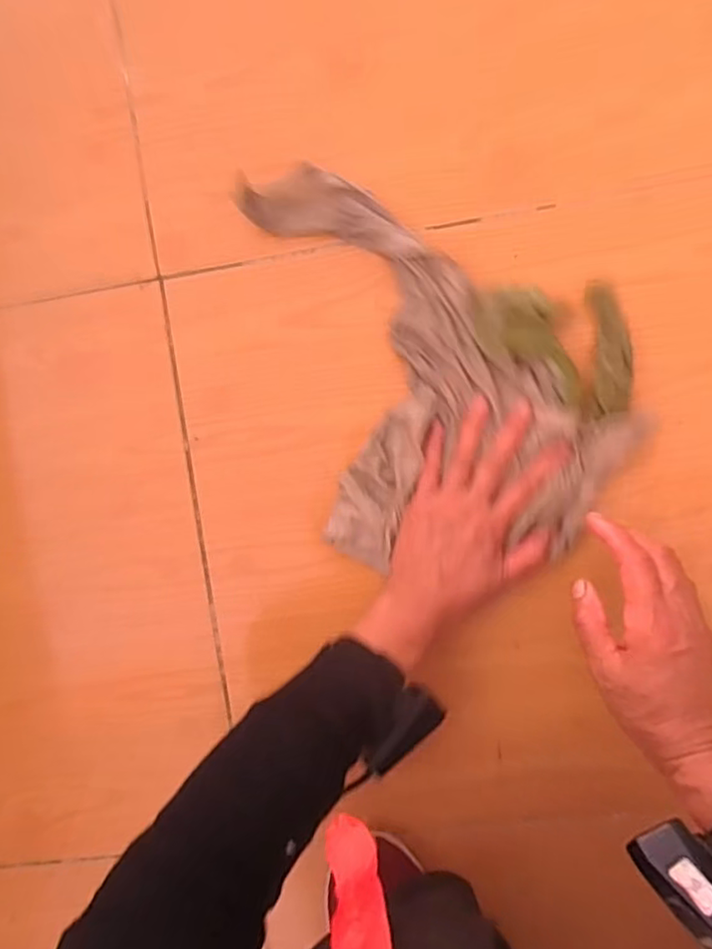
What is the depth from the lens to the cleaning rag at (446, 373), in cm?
47.7
